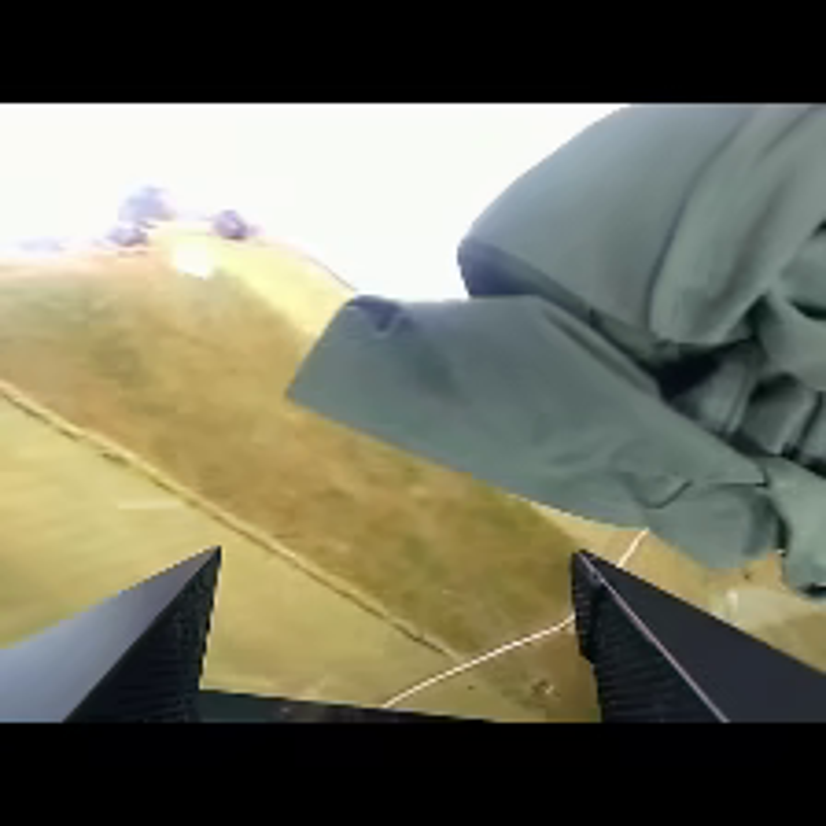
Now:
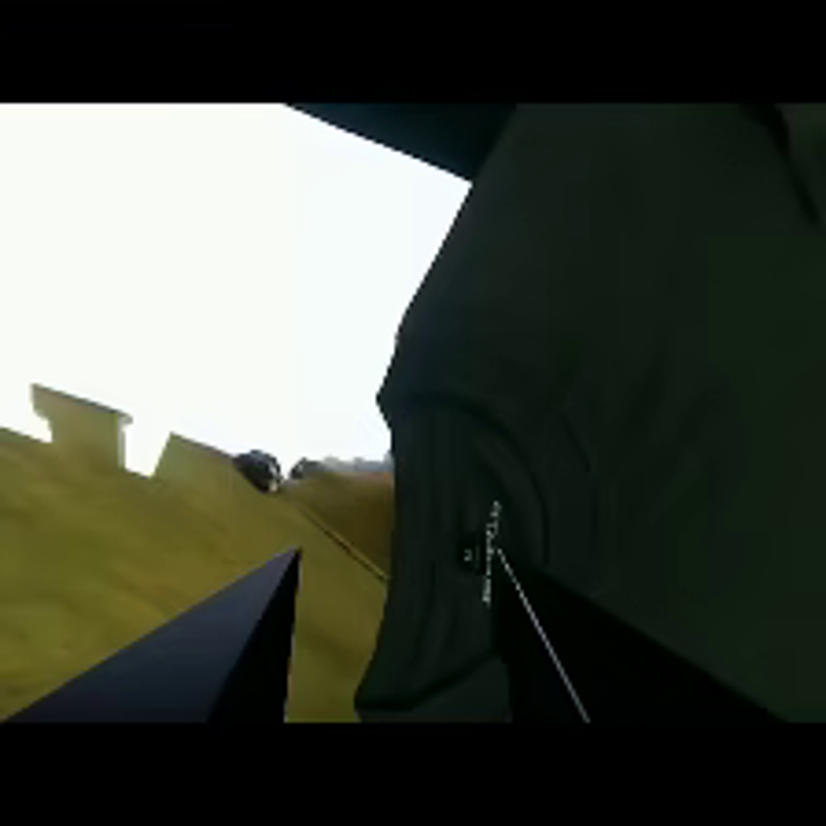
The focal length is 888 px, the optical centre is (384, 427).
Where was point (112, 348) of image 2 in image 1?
out of view
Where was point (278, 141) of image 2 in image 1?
out of view
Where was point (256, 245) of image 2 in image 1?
out of view
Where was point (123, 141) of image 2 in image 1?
out of view
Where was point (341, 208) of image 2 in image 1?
out of view
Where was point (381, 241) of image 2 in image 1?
out of view
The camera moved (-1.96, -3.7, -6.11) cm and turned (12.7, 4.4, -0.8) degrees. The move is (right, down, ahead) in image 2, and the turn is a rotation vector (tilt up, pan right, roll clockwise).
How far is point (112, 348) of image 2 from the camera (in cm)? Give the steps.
In image 1: out of view, so can't triangulate
Depth by eye ≈ 33.1 cm
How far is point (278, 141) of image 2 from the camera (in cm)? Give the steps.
In image 1: out of view, so can't triangulate
Depth by eye ≈ 33.3 cm
